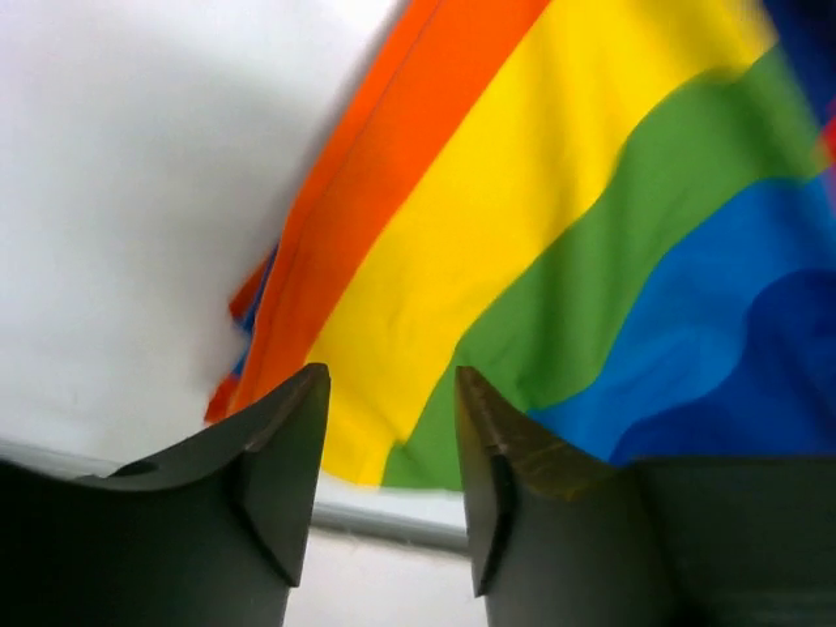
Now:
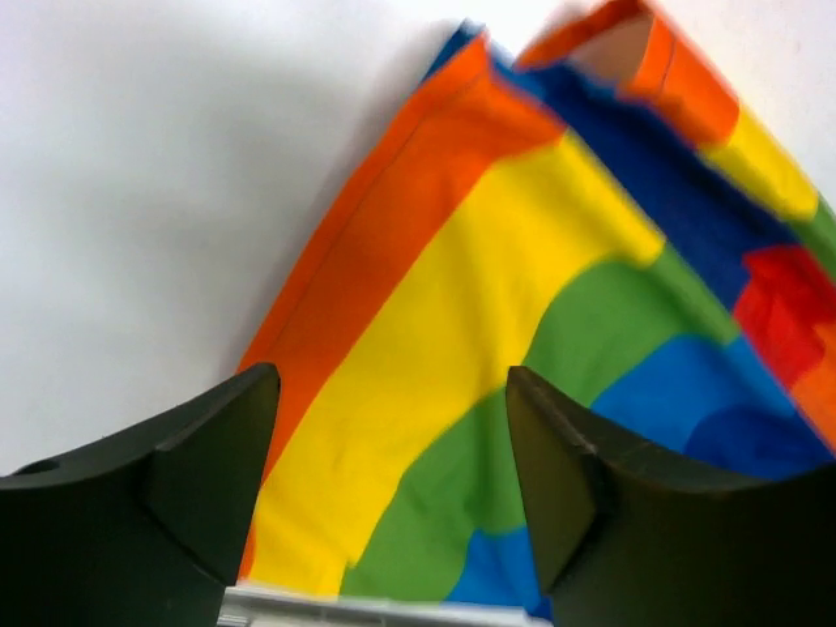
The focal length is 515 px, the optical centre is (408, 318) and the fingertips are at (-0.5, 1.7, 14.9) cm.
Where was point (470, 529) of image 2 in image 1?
[524, 407]
